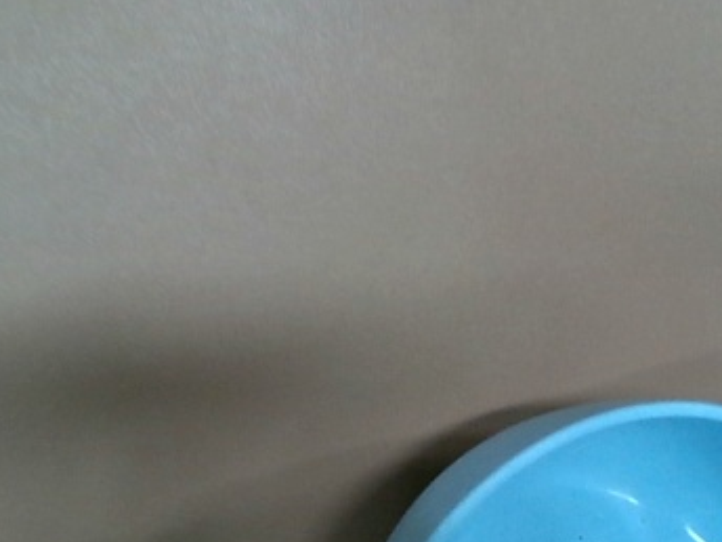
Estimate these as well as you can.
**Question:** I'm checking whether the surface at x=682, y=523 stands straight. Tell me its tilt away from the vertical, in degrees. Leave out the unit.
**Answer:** 54

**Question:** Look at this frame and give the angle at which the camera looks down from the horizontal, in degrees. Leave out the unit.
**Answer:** 75

